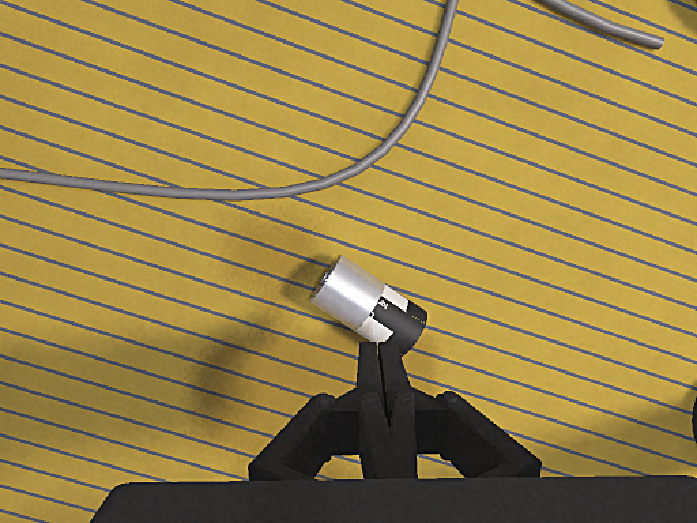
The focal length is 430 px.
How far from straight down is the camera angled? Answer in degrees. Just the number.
7
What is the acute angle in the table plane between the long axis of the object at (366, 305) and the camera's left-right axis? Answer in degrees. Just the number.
34
